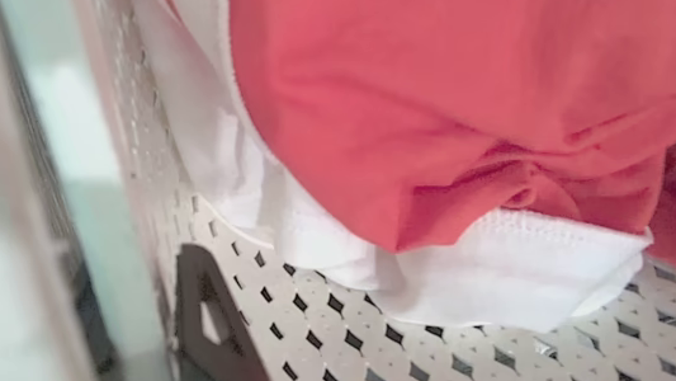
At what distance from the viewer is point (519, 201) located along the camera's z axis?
0.561 feet

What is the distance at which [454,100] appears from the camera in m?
0.14

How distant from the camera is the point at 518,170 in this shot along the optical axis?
0.534ft

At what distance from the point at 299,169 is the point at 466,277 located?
0.07 meters

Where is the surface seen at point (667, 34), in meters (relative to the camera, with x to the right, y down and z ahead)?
(0.067, -0.033, 0.150)

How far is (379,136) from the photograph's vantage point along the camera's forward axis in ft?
0.47

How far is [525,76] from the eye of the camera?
14.5 cm

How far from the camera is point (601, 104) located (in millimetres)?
157

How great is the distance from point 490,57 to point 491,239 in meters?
0.05

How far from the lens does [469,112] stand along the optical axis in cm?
14.4

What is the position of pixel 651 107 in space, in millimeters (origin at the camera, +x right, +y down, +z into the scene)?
(71, -20, 168)

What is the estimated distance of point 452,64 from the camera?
13.7 cm

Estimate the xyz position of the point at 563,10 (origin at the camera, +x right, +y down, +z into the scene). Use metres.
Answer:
(0.044, -0.036, 0.140)

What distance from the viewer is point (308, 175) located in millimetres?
139
